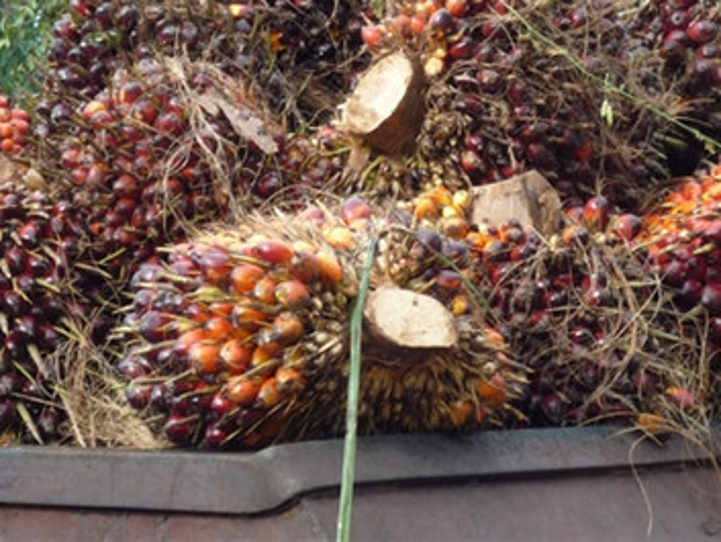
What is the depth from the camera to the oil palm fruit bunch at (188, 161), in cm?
213.3
